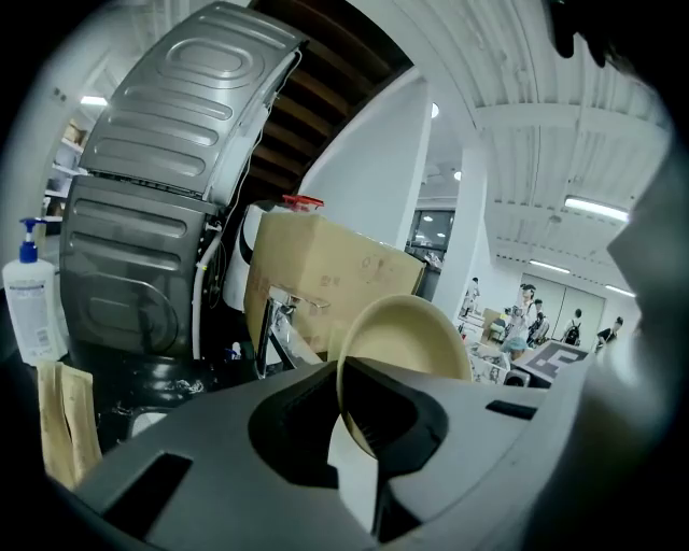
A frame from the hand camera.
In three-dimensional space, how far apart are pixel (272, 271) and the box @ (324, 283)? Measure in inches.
6.4in or so.
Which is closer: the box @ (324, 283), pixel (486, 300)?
The box @ (324, 283) is the nearer one.
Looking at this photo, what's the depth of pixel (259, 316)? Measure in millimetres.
It's roughly 454mm from the lens.
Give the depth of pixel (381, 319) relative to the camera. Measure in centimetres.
Roughly 13.5cm.
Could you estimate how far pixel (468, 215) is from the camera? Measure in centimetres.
I'd estimate 121.9cm.
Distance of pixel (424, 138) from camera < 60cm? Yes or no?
no
